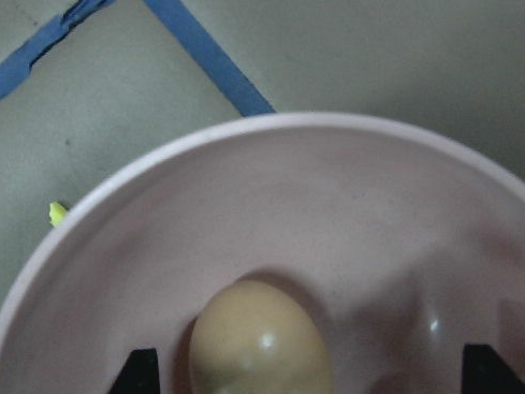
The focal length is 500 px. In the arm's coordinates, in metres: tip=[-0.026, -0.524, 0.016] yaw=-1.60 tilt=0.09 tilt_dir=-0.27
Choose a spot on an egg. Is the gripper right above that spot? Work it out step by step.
Egg: at (260, 362)
Going straight down, the gripper lands at: (306, 360)
Error right in the picture: about -0.015 m
Error up in the picture: about 0.007 m
Picture right, in the arm's axes = (cos(yaw), sin(yaw)) = (cos(-1.60), sin(-1.60)) = (-0.029, -1.000)
Picture up, in the arm's axes = (-sin(yaw), cos(yaw)) = (1.000, -0.029)
Move = error right * picture right + error up * picture up = -0.015 * (-0.029, -1.000) + 0.007 * (1.000, -0.029) = (0.007, 0.015) m
Target = tip + move = (-0.026, -0.524) + (0.007, 0.015) = (-0.019, -0.509) m
Length of the move = sqrt(0.007^2 + 0.015^2) = 0.017 m
Lined up (within 0.02 m)? 0.017 < 0.02, so yes
